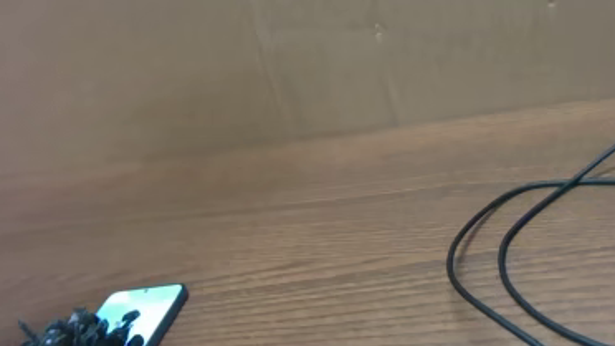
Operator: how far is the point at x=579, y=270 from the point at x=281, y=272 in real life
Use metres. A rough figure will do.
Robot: Approximately 0.23 metres
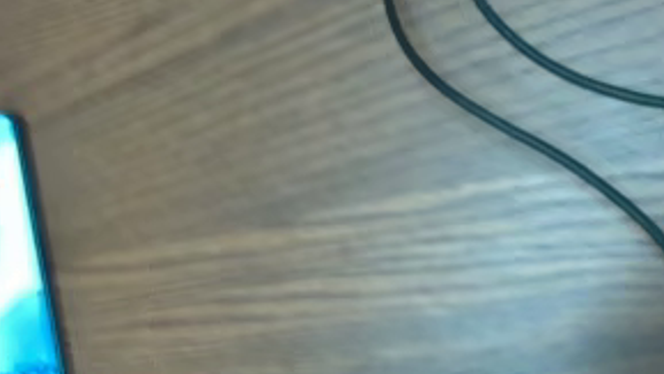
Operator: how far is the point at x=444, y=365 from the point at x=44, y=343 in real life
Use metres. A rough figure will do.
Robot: Approximately 0.21 metres
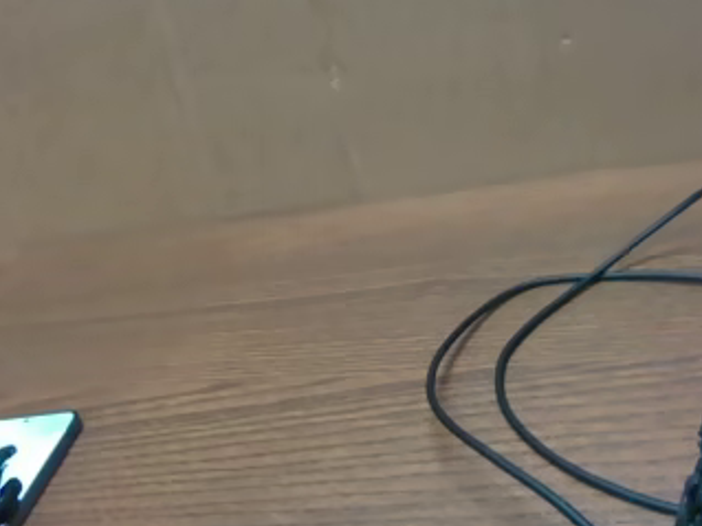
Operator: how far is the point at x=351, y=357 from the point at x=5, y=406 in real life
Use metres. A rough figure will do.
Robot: Approximately 0.24 metres
